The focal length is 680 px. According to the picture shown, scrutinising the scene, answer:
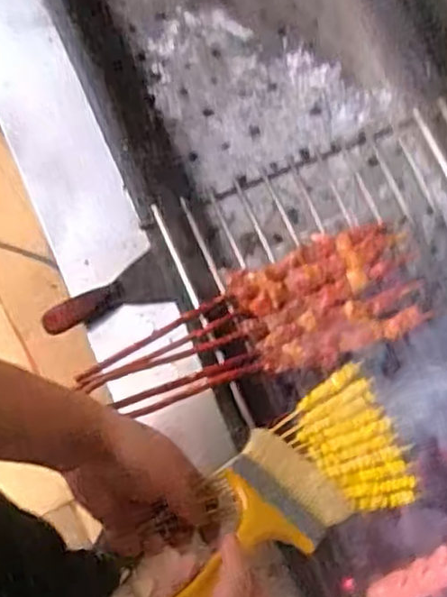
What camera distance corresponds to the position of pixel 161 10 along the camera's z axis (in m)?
0.811

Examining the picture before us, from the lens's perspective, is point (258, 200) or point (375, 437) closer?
point (375, 437)

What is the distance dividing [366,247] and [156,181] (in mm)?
252

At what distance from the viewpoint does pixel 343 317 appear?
593 mm

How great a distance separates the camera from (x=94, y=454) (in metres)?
0.497

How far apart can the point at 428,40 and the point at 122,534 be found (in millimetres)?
571

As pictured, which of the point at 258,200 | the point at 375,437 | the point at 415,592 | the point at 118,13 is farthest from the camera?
the point at 118,13

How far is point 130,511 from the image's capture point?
0.525 m

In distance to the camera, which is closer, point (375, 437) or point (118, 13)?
point (375, 437)

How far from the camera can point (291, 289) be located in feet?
1.965

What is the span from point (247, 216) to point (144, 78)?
0.201m

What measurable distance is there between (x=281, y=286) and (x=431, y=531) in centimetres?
25.3

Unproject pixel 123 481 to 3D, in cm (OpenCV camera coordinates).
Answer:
(-7.5, 14.0, 51.1)

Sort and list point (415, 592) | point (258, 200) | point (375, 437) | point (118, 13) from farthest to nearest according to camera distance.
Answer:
point (118, 13), point (258, 200), point (375, 437), point (415, 592)

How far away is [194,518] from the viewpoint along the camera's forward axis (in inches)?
21.09

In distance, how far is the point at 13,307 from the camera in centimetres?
157.9

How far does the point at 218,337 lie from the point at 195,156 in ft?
0.817

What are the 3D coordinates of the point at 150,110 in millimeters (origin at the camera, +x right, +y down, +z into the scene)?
(-76, -197, 774)

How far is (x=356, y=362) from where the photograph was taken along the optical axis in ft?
1.915

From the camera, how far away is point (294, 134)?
766 millimetres

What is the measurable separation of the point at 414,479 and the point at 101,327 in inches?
15.63

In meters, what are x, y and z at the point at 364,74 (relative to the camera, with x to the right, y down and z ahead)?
(0.160, -0.246, 0.799)
